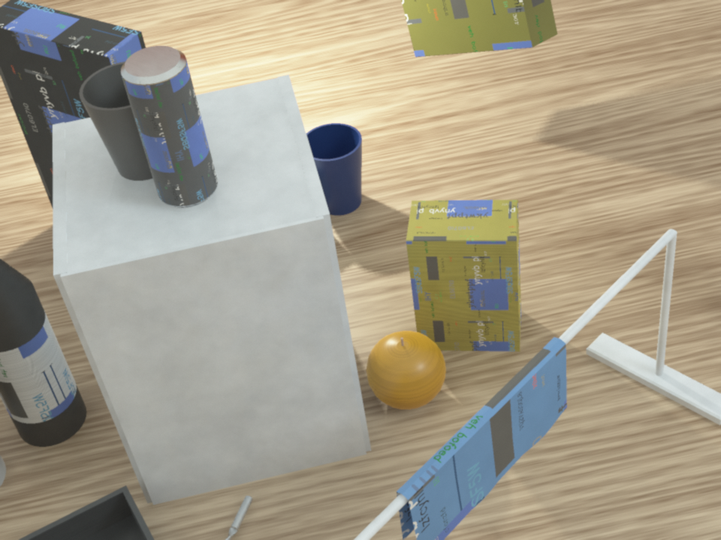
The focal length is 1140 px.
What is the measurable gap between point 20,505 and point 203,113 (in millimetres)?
447

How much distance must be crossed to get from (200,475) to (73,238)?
29.7 cm

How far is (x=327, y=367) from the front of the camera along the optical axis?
1069mm

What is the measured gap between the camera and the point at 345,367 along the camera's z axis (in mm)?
1074

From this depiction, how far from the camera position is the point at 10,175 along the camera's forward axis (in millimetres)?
1595

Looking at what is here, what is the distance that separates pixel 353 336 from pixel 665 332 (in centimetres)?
34.8

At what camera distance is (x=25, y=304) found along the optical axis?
1111 millimetres

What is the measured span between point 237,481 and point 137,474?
102mm

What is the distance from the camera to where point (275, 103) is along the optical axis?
1081 mm

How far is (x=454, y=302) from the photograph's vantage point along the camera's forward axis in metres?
1.204

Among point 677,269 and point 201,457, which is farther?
point 677,269

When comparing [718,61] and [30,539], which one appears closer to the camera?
[30,539]

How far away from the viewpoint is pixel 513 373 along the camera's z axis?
4.014 ft

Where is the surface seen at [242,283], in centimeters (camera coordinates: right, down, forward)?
(-10.1, 1.1, 97.9)

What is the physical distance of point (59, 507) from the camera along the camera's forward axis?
116.3 cm

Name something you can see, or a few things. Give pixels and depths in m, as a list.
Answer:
- can (170,125): 0.919 m

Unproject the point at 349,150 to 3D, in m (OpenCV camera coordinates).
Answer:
(-0.014, -0.151, 1.442)

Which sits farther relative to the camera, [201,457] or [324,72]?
[324,72]
